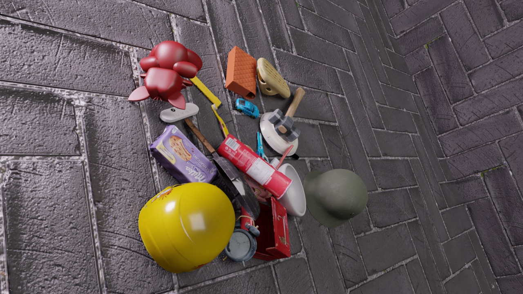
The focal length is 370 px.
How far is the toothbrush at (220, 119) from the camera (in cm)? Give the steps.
Edge pixels: (212, 104), (227, 135)
Real size across the line of sight ≈ 10.9 cm
Size in pixels = √((227 - 212)² + (135 - 104)²) = 34 px
Depth = focal length · real size / size in pixels = 370 · 10.9 / 34 = 118.6 cm
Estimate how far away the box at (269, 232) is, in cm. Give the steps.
Edge pixels: (271, 197), (271, 260)
Real size across the line of sight ≈ 18.6 cm
Size in pixels = 260 - 197 = 63 px
Depth = focal length · real size / size in pixels = 370 · 18.6 / 63 = 109.2 cm
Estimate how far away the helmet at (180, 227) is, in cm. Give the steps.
Edge pixels: (137, 225), (234, 225)
Real size across the line of sight ≈ 22.5 cm
Size in pixels = 234 - 137 = 97 px
Depth = focal length · real size / size in pixels = 370 · 22.5 / 97 = 85.8 cm
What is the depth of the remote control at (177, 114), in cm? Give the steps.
Edge pixels: (160, 118), (198, 107)
Real size across the line of sight ≈ 11.3 cm
Size in pixels = √((198 - 160)² + (118 - 107)²) = 40 px
Depth = focal length · real size / size in pixels = 370 · 11.3 / 40 = 104.5 cm
